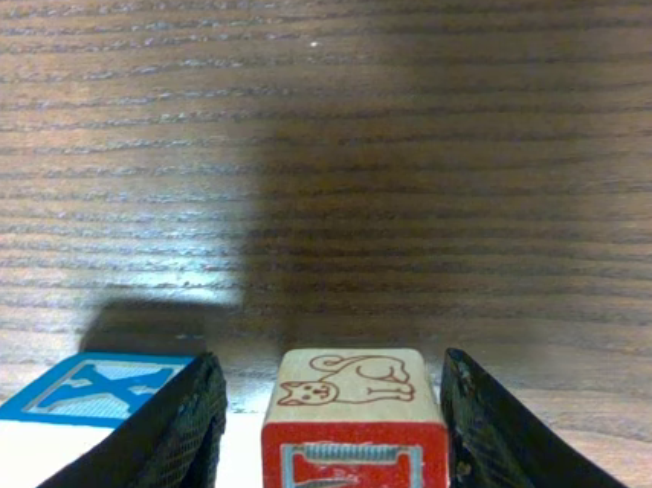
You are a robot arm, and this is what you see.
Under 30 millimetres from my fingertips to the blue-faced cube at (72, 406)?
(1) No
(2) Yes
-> 1
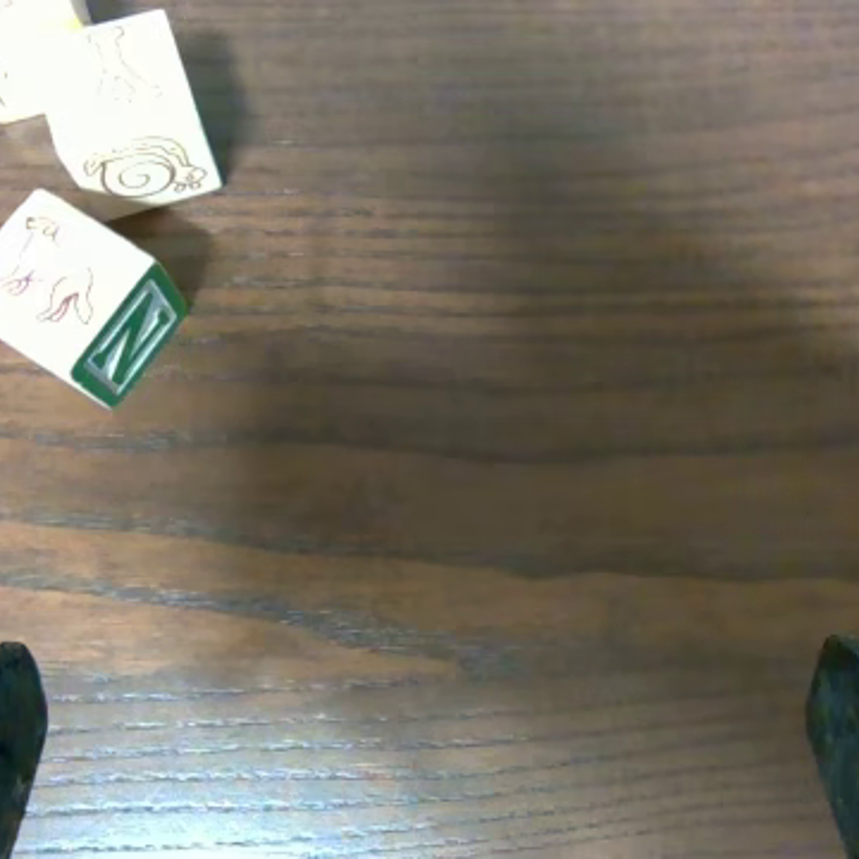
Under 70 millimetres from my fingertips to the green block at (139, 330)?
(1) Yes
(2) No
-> 2
